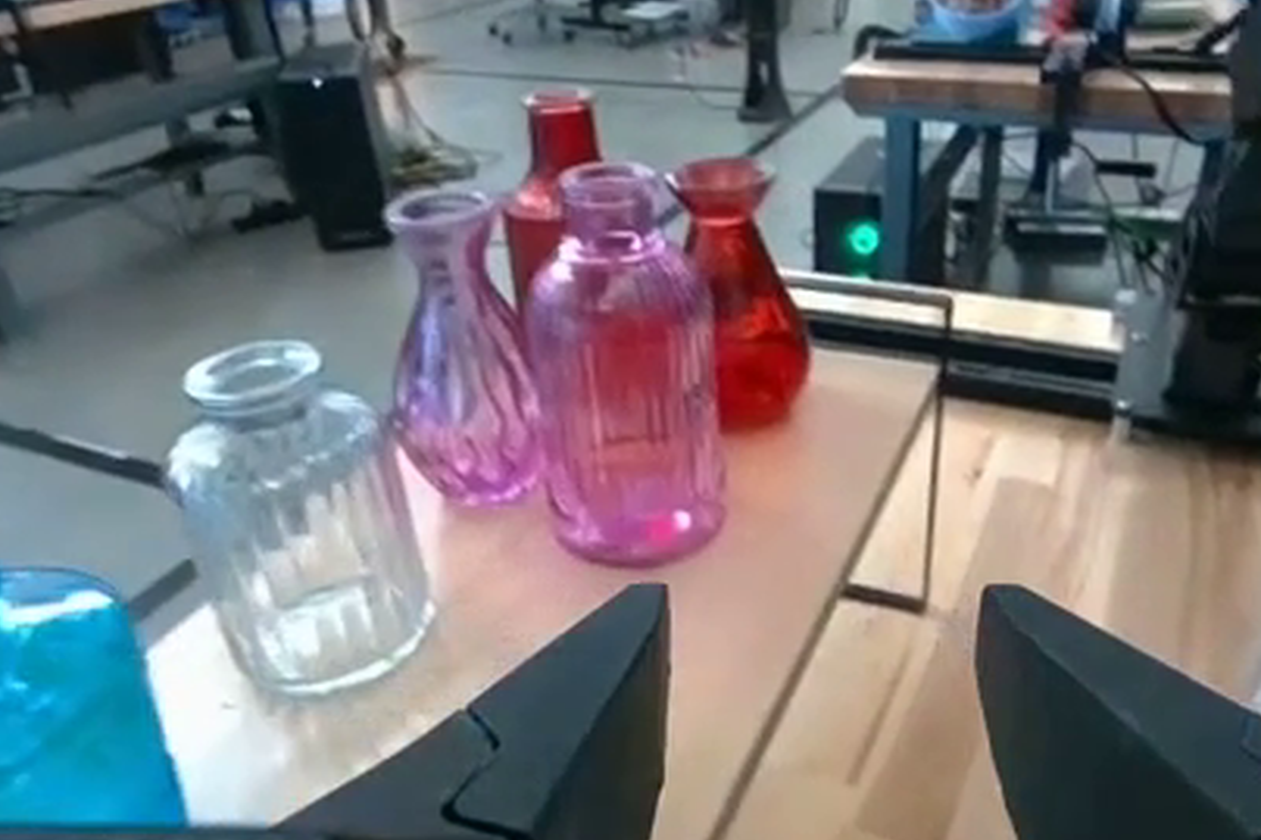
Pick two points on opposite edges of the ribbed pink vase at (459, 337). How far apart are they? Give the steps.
True size: about 11.2 cm
Edges: (450, 191), (470, 505)
Apparent size = sqrt((470 - 450)^2 + (505 - 191)^2) = 315 px
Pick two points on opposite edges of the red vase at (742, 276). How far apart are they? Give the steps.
True size: about 10.5 cm
Edges: (717, 160), (773, 419)
Apparent size = sqrt((773 - 717)^2 + (419 - 160)^2) = 265 px
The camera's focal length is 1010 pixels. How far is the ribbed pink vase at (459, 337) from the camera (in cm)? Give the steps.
Depth = focal length * true size / apparent size = 1010 * 11.2 / 315 = 35.9 cm
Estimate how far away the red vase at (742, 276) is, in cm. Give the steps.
Depth = focal length * true size / apparent size = 1010 * 10.5 / 265 = 40.0 cm
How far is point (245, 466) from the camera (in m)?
0.26
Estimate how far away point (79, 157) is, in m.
4.00
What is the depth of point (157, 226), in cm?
374.4
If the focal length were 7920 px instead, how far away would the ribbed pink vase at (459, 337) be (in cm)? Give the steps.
Depth = focal length * true size / apparent size = 7920 * 11.2 / 315 = 281.6 cm
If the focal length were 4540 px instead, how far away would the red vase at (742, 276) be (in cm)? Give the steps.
Depth = focal length * true size / apparent size = 4540 * 10.5 / 265 = 179.9 cm
